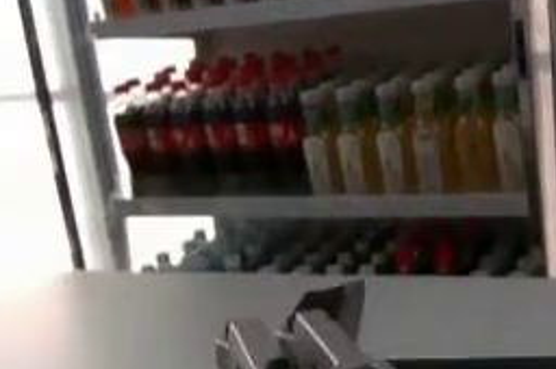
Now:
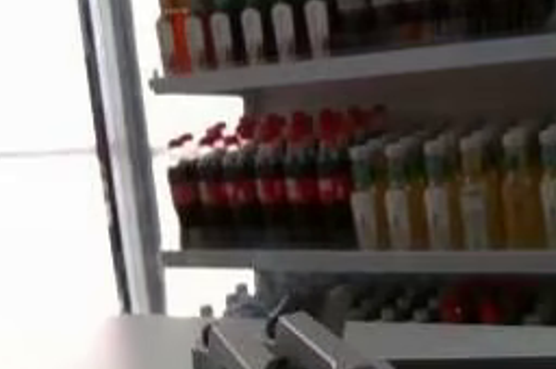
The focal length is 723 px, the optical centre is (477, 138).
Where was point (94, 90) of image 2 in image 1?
[29, 33]
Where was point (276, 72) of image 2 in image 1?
[222, 14]
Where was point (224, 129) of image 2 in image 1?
[173, 73]
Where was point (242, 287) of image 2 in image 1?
[199, 234]
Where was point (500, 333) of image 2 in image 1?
[438, 283]
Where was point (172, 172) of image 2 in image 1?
[119, 119]
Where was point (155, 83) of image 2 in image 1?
[96, 26]
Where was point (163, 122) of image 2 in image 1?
[111, 66]
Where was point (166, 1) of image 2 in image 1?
out of view
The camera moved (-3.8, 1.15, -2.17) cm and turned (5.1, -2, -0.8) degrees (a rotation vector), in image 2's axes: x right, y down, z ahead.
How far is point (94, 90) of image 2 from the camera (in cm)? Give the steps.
In image 1: (29, 33)
Lens distortion: small
Without the rotation = (29, 33) rotated by (-5.1, 2, 0.8) degrees = (68, 94)
Shift in x = 68 − 94 = -26 px
Pixels from centre = 68 − 477 = -409 px
Depth = (focal length × move right − pixels from centre × move ahead) ÷ shift = (723 × (-3.8) − (-409) × (-2.17)) ÷ (-26) = (-2747.4 − 887.53) ÷ (-26) = -3634.93 ÷ (-26) = 139.8 cm
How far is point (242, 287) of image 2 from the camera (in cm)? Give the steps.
In image 1: (199, 234)
Lens distortion: small
Without the rotation = (199, 234) rotated by (-5.1, 2, 0.8) degrees = (222, 295)
Shift in x = 222 − 242 = -20 px
Pixels from centre = 222 − 477 = -255 px
Depth = (focal length × move right − pixels from centre × move ahead) ÷ shift = (723 × (-3.8) − (-255) × (-2.17)) ÷ (-20) = (-2747.4 − 553.35) ÷ (-20) = -3300.75 ÷ (-20) = 165.0 cm
